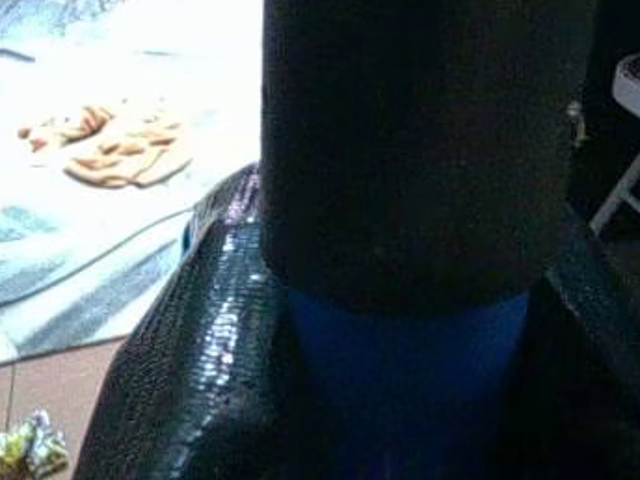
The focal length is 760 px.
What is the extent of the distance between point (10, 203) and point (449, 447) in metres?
1.58

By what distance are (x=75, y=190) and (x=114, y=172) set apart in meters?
0.09

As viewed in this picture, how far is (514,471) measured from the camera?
6.8 cm

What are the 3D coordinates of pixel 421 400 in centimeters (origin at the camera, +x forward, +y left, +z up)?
(6.2, -0.8, -1.3)

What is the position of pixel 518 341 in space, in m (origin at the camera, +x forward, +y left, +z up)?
(0.064, -0.016, -0.008)

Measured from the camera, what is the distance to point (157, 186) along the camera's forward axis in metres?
1.52

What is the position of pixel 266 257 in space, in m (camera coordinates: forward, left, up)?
(0.064, 0.004, -0.001)

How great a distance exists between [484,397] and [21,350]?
1.24 meters

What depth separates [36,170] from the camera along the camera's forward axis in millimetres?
1602

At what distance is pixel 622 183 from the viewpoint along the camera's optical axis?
1106 mm

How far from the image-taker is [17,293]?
130.1cm

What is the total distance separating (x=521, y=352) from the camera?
0.07 meters

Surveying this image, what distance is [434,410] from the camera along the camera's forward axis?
0.06 meters

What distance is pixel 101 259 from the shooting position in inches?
53.38

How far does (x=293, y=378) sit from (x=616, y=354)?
1.00 inches

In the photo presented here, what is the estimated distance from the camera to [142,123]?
1.63 meters

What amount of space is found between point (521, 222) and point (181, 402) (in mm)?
28
